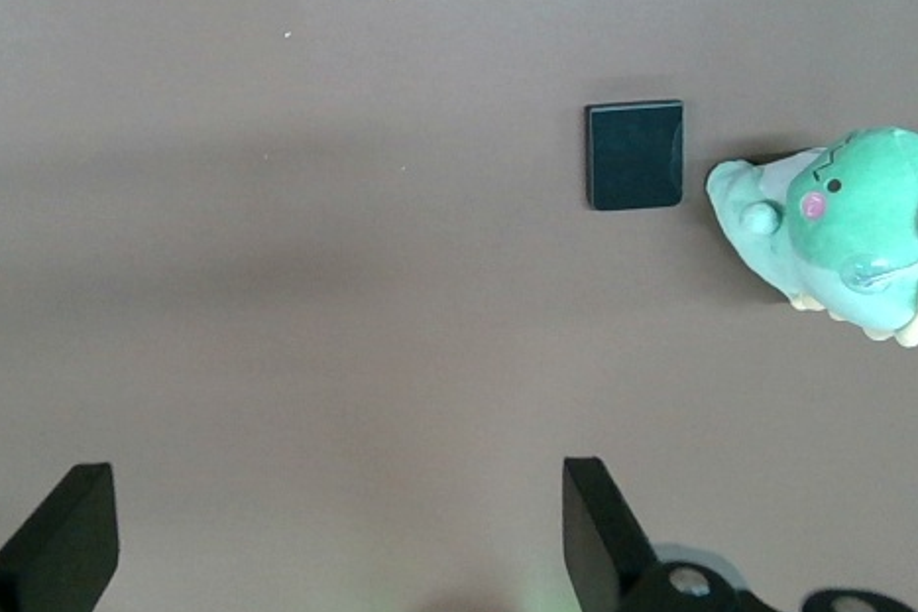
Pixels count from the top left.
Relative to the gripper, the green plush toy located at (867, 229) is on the right.
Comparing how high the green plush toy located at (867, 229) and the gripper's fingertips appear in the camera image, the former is higher.
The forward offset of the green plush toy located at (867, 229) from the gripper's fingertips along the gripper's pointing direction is 27 centimetres.
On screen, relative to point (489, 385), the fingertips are lower.
